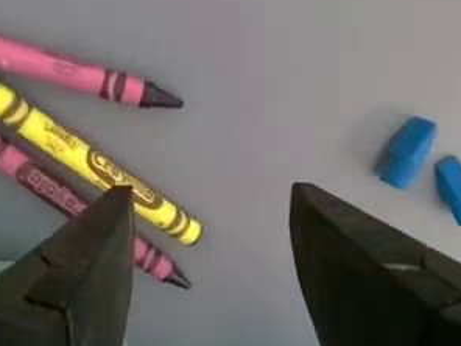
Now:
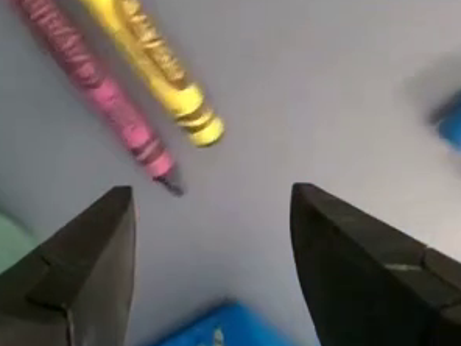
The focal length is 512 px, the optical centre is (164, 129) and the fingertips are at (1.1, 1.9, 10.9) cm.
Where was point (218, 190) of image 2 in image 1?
[220, 276]
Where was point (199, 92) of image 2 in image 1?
[172, 206]
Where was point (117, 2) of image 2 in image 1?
[90, 161]
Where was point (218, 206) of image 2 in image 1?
[225, 289]
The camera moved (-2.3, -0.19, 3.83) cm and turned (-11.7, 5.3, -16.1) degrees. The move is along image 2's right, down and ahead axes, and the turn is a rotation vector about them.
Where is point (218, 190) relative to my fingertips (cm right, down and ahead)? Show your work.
In image 1: (220, 276)
Lens distortion: small
With the camera's turn undone = (220, 276) rotated by (11.7, -5.3, 16.1) degrees = (145, 171)
Disparity in x = 145 − 218 = -73 px
Pixels from centre = 145 − 164 = -19 px
Depth = (focal length × move right − pixels from centre × move ahead) / disparity = (512 × (-2.3) − (-19) × 3.83) / (-73) = (-1177.6 − (-72.77)) / (-73) = -1104.83 / (-73) = 15.1 cm
Right of the camera = (x − centre x) × depth / focal length = (218 − 164) × 15.1 / 512 = 1.6 cm
Down from the camera = (y − centre y) × depth / focal length = (190 − 129) × 15.1 / 512 = 1.8 cm
Offset = (right, down, depth) − fingertips = (1.6, 1.8, 15.1) − (1.1, 1.9, 10.9) = (0.5, -0.1, 4.2) cm
Would closing now pinch that exact spot? no
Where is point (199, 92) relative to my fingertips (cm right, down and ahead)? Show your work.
In image 1: (172, 206)
Lens distortion: small
With the camera's turn undone = (172, 206) rotated by (11.7, -5.3, 16.1) degrees = (118, 95)
Disparity in x = 118 − 199 = -81 px
Pixels from centre = 118 − 164 = -46 px
Depth = (focal length × move right − pixels from centre × move ahead) / disparity = (512 × (-2.3) − (-46) × 3.83) / (-81) = (-1177.6 − (-176.18)) / (-81) = -1001.42 / (-81) = 12.4 cm
Right of the camera = (x − centre x) × depth / focal length = (199 − 164) × 12.4 / 512 = 0.8 cm
Down from the camera = (y − centre y) × depth / focal length = (92 − 129) × 12.4 / 512 = -0.9 cm
Offset = (right, down, depth) − fingertips = (0.8, -0.9, 12.4) − (1.1, 1.9, 10.9) = (-0.3, -2.8, 1.5) cm
Would closing now pinch that exact spot? no
